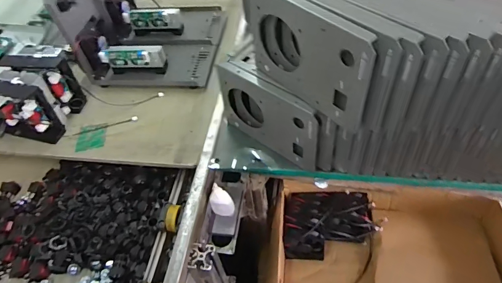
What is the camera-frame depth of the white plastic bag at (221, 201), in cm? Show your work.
Opposite edges: (212, 185), (233, 214)
Physical size parallel to the image plane ≈ 6.7 cm
Size in the image = √((233 - 212)² + (214 - 185)²) = 36 px
Focal length ≈ 370 px
Depth = focal length · physical size / size in the image = 370 · 6.7 / 36 = 68.9 cm
